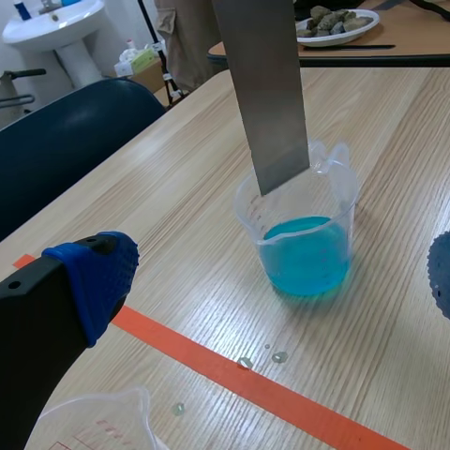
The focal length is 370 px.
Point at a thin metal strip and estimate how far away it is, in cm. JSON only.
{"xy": [256, 27], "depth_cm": 17.3}
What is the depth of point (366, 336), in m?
0.272
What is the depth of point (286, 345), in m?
0.282
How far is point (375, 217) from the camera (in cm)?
35.5
